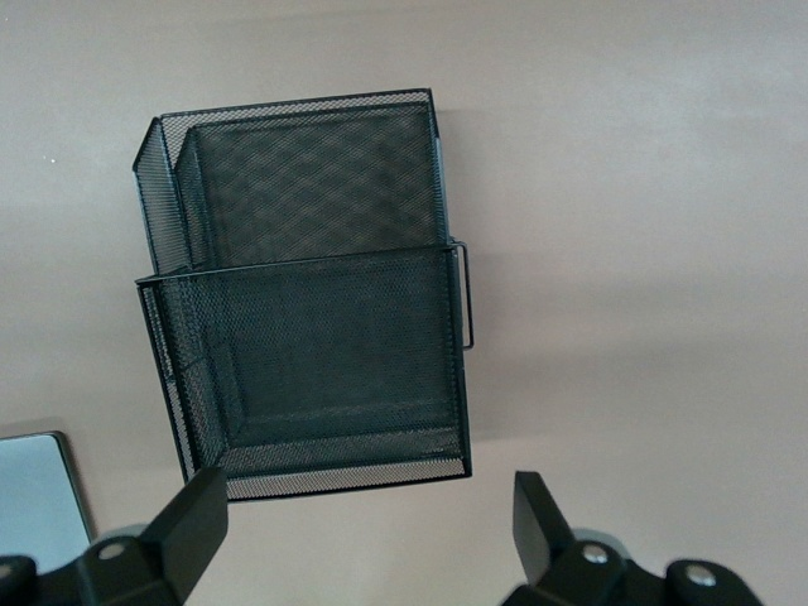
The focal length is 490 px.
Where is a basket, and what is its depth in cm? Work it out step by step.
Position in the image: (256, 182)
Endpoints: (285, 102), (324, 491)
Size in the image = √((324 - 285)² + (491 - 102)²) = 391 px
Actual size ≈ 37.7 cm
Depth = focal length · actual size / size in the image = 490 · 37.7 / 391 = 47.2 cm
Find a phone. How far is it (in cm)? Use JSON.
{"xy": [43, 514], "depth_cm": 57.9}
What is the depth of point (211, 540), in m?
0.139
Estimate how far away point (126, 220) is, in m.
0.513
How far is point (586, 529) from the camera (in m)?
0.601
